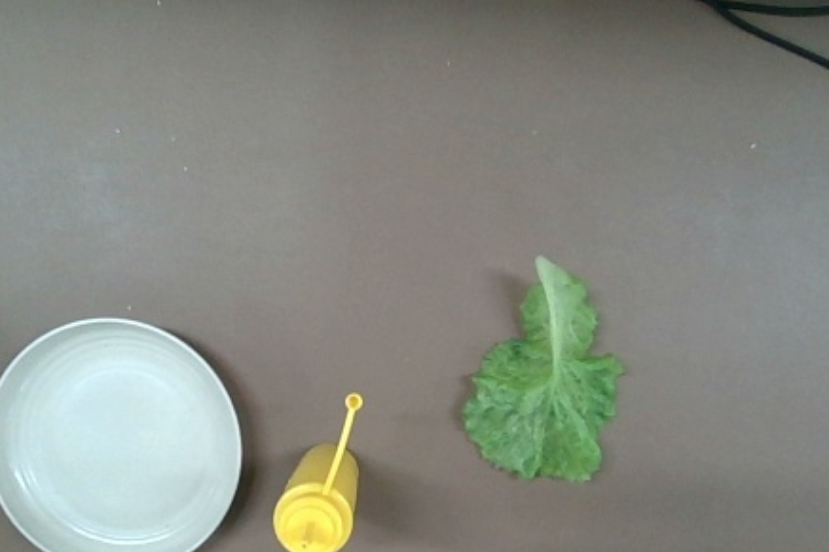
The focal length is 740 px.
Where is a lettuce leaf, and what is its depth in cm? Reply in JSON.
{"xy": [539, 404], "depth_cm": 55.6}
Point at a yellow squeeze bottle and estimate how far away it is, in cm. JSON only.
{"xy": [312, 515], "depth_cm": 43.1}
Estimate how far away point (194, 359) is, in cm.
55.2
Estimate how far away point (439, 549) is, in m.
0.589
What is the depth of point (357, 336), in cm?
57.2
